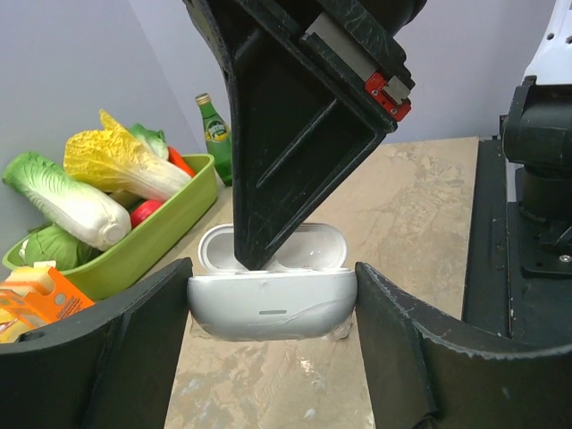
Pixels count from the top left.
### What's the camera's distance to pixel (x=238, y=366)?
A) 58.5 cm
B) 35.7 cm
B)

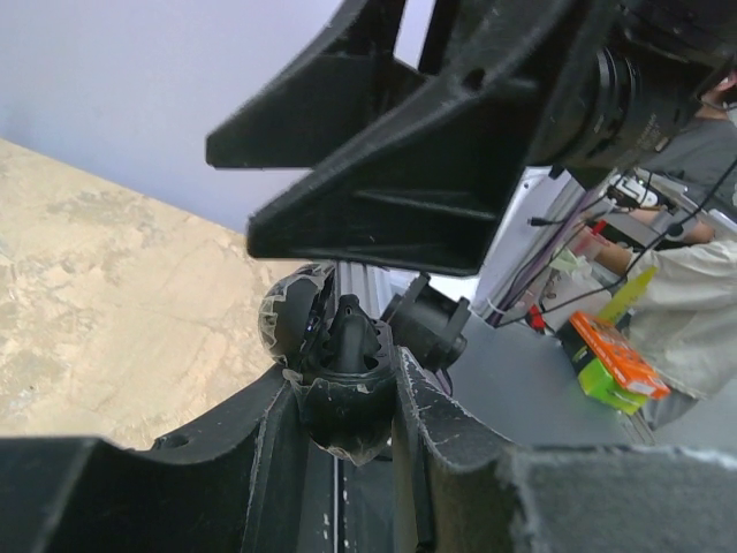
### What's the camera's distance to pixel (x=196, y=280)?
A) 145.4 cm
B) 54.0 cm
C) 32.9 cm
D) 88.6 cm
B)

